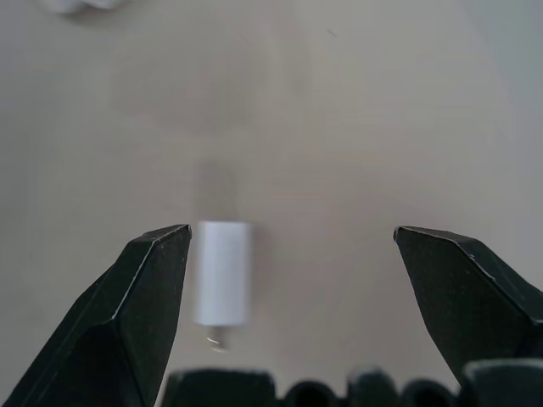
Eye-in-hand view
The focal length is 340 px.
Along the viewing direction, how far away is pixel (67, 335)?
about 0.057 m
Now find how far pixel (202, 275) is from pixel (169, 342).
about 0.070 m
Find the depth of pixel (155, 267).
about 0.074 m
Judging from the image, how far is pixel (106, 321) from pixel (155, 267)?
about 0.017 m
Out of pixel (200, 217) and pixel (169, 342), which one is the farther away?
pixel (200, 217)
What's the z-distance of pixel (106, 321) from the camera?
about 0.058 m
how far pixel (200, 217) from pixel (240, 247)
about 0.027 m
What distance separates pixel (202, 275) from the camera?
about 0.151 m
